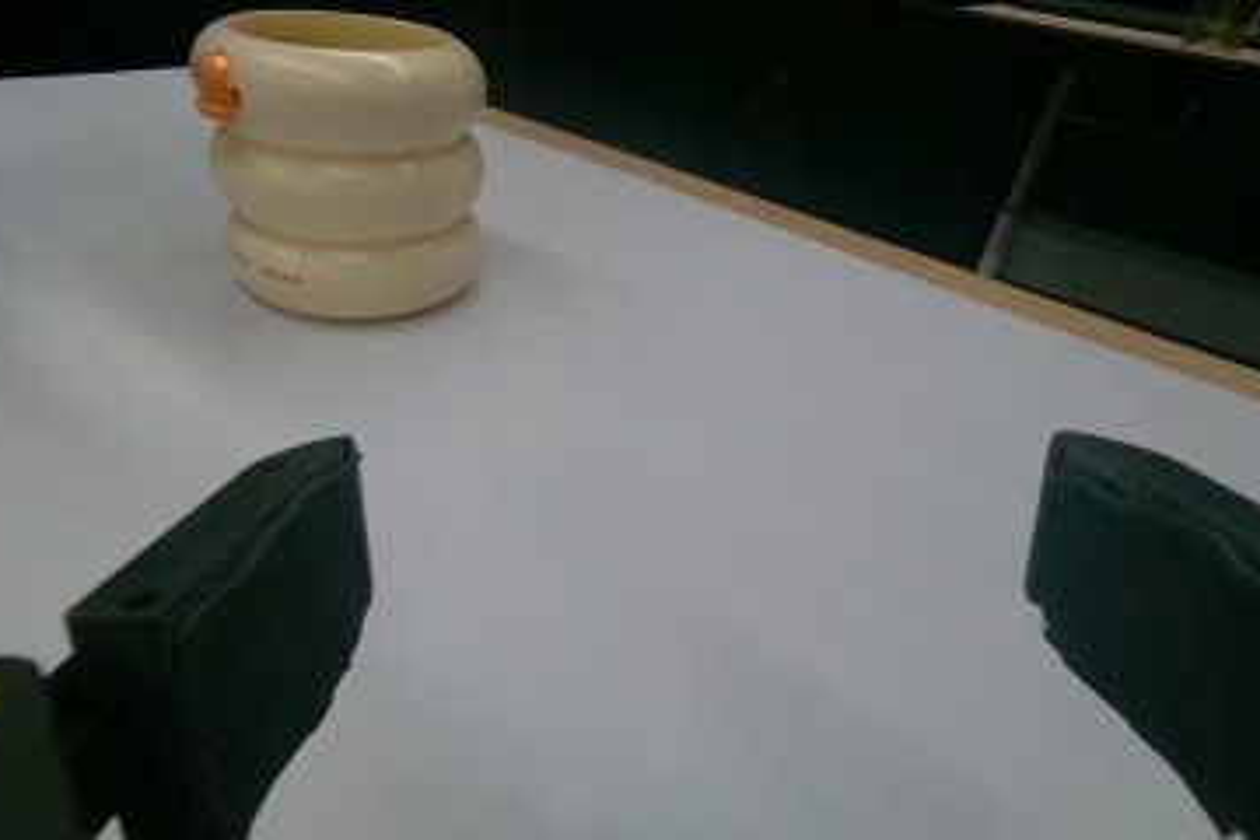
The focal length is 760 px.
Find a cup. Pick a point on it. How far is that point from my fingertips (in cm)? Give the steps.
Where the fingertips would meet: at (692, 464), depth ≈ 11.2 cm
Cup: at (337, 92), depth ≈ 25.0 cm
Forward = object depth - fingertip depth = 25.0 - 11.2 = 13.8 cm
Right of the fingertips ≈ -10.6 cm
Down from the fingertips ≈ -11.5 cm
Total distance = sqrt(forward^2 + right^2 + down^2) = sqrt(13.8^2 + (-10.6)^2 + (-11.5)^2) = 20.9 cm
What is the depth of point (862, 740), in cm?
17.7
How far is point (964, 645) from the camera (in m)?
0.206
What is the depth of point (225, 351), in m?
0.275
